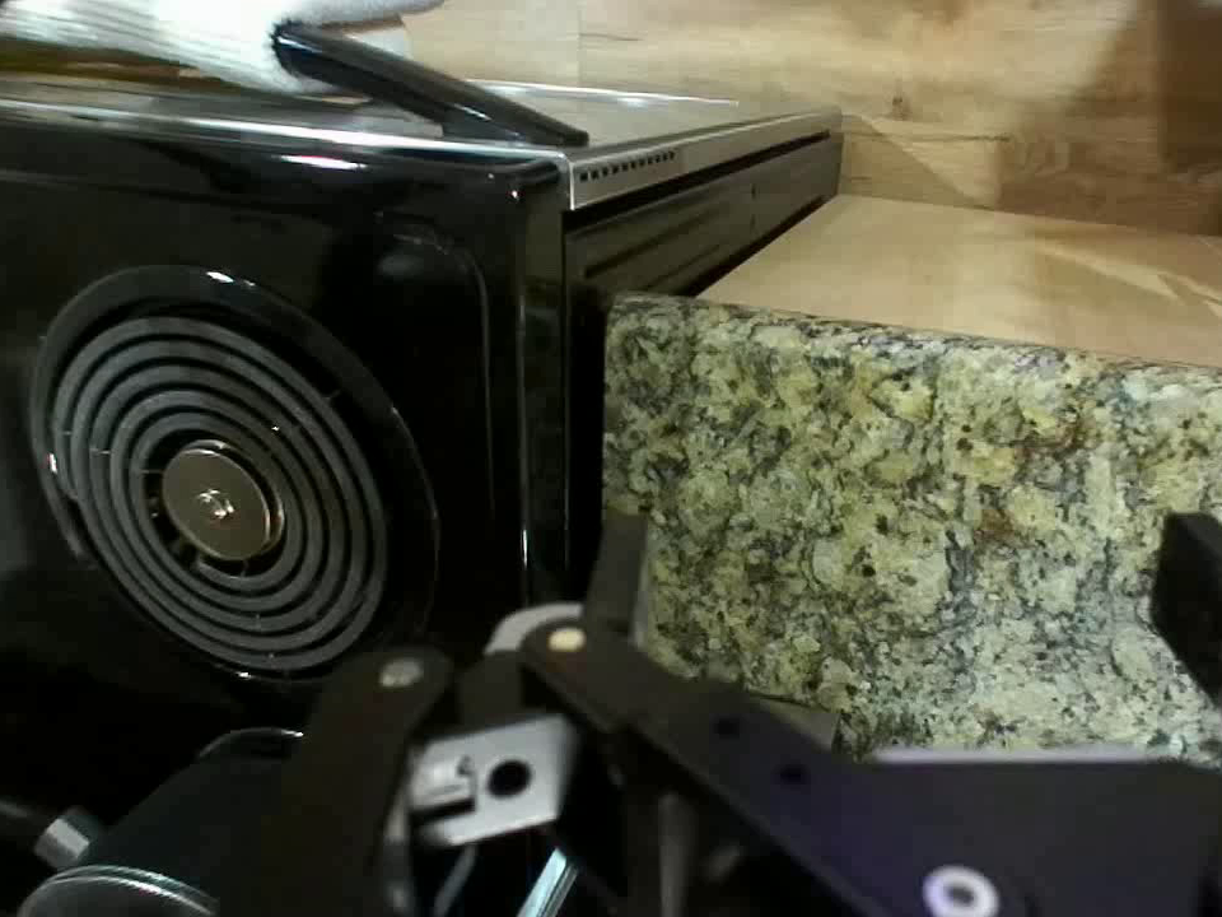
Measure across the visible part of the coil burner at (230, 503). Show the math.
Physical span ≈ 18.7 cm
Edges: (134, 318), (315, 668)
Apparent span = √((315 - 134)² + (668 - 318)²) = 394 px
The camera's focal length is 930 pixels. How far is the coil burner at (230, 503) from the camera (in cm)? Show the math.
Depth = focal length × physical span / apparent span = 930 × 18.7 / 394 = 44.1 cm
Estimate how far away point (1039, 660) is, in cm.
45.1
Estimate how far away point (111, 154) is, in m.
0.401
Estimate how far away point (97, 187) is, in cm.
40.7
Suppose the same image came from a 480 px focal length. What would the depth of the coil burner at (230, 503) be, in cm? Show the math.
Depth = focal length × physical span / apparent span = 480 × 18.7 / 394 = 22.8 cm
